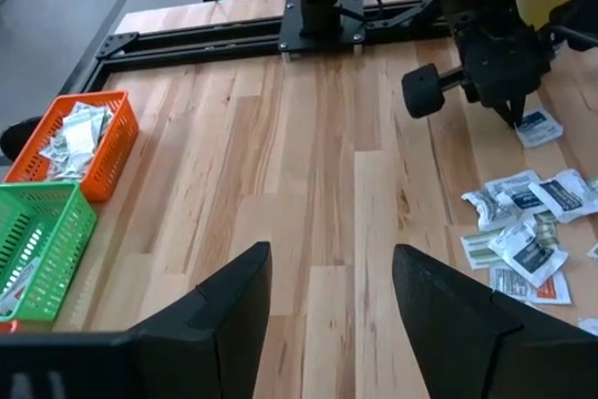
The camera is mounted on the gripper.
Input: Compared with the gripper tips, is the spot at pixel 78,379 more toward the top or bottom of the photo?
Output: bottom
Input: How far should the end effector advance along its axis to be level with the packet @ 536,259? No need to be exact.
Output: about 18 cm
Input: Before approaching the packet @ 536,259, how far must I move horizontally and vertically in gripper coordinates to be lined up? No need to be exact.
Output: right by 19 cm / down by 10 cm
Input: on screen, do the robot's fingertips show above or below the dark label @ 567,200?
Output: below
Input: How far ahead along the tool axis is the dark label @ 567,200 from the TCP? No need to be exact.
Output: about 22 cm
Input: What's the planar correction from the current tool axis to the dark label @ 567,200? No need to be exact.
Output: right by 24 cm / down by 6 cm
